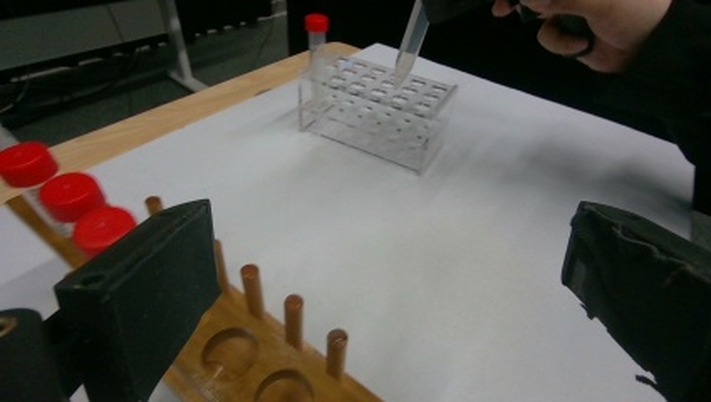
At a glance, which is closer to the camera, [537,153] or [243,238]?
[243,238]

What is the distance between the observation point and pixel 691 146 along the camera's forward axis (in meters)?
0.324

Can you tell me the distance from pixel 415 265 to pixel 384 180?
110 millimetres

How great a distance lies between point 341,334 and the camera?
171 millimetres

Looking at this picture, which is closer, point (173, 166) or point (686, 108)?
point (686, 108)

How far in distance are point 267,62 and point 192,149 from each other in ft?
5.910

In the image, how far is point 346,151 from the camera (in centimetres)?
41.1

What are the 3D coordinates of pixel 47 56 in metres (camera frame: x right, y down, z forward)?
(-1.144, -0.542, 1.344)

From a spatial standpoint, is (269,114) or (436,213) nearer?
(436,213)

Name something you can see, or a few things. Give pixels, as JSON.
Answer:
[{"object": "clear rack", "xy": [378, 113]}]

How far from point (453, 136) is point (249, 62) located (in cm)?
184.5

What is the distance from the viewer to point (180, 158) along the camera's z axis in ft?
1.243

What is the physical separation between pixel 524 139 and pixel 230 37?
227.3cm

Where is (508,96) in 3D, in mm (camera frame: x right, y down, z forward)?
(229, -158, 543)

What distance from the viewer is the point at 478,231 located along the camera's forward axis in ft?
1.093

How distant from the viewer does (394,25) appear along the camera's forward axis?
1.310m

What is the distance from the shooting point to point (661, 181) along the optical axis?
40.7 centimetres

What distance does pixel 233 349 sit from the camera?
0.155 metres
